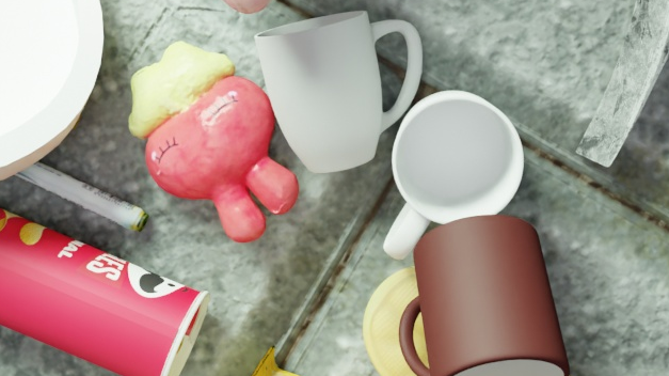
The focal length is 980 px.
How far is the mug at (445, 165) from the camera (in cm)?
59.4
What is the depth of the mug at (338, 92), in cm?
61.6
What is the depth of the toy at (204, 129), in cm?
62.7
